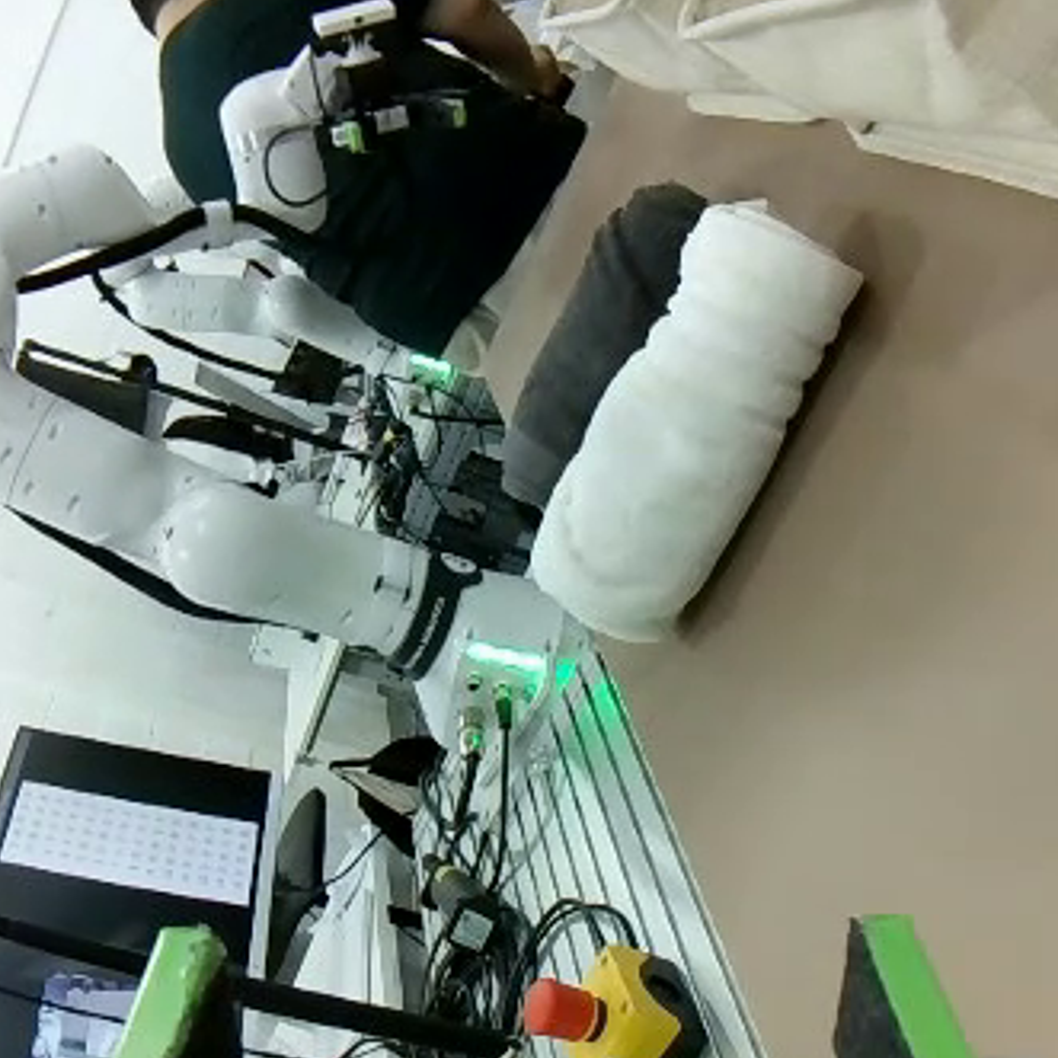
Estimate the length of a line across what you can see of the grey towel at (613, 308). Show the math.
Physical size ~ 21.9 cm
Endpoints: (521, 501), (673, 184)
Apparent size = sqrt((673 - 521)**2 + (501 - 184)**2) = 352 px
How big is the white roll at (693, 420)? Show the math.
Physical size ~ 20.6 cm
Endpoints: (586, 620), (795, 232)
Apparent size = sqrt((795 - 586)**2 + (620 - 232)**2) = 441 px
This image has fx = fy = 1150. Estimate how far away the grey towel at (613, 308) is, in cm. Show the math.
Distance = focal length * physical size / apparent size = 1150 * 21.9 / 352 = 71.5 cm
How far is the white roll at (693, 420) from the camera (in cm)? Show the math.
Distance = focal length * physical size / apparent size = 1150 * 20.6 / 441 = 53.7 cm
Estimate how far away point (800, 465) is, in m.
0.522
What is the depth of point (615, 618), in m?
0.552
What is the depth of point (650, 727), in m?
0.585
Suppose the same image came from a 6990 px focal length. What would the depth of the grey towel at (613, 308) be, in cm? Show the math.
Distance = focal length * physical size / apparent size = 6990 * 21.9 / 352 = 434.9 cm
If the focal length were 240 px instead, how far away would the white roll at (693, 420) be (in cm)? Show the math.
Distance = focal length * physical size / apparent size = 240 * 20.6 / 441 = 11.2 cm
